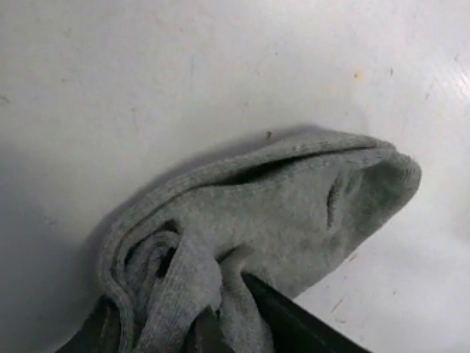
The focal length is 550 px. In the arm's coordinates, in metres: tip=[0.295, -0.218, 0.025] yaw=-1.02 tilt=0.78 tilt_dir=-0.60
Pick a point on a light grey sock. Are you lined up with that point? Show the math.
Light grey sock: pixel (284, 215)
Where the gripper would land if lowered straight down: (133, 290)
Error right in the picture ≈ 0.058 m
Error up in the picture ≈ 0.004 m
Picture right, in the arm's axes = (cos(yaw), sin(yaw)) = (cos(-1.02), sin(-1.02)) = (0.523, -0.852)
Picture up, in the arm's axes = (-sin(yaw), cos(yaw)) = (0.852, 0.523)
Move = error right * picture right + error up * picture up = 0.058 * (0.523, -0.852) + 0.004 * (0.852, 0.523) = (0.034, -0.047) m
Target = tip + move = (0.295, -0.218) + (0.034, -0.047) = (0.329, -0.265) m
Length of the move = sqrt(0.034^2 + (-0.047)^2) = 0.058 m
Lined up (within 0.02 m)? 0.058 >= 0.02, so no
